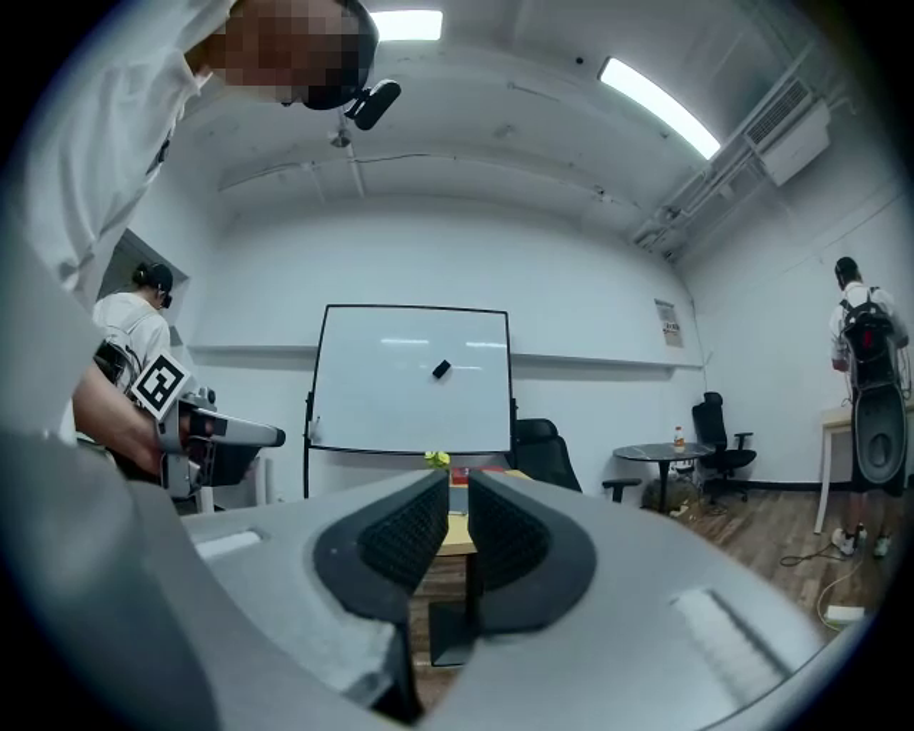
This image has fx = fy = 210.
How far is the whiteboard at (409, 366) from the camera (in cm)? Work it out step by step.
Actual size ≈ 88.3 cm
Opposite edges: (409, 307), (409, 453)
Apparent size = 453 - 307 = 146 px
Distance = focal length * actual size / apparent size = 210 * 88.3 / 146 = 127.0 cm
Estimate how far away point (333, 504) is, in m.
0.064
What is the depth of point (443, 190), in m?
1.804
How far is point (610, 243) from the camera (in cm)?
197.6
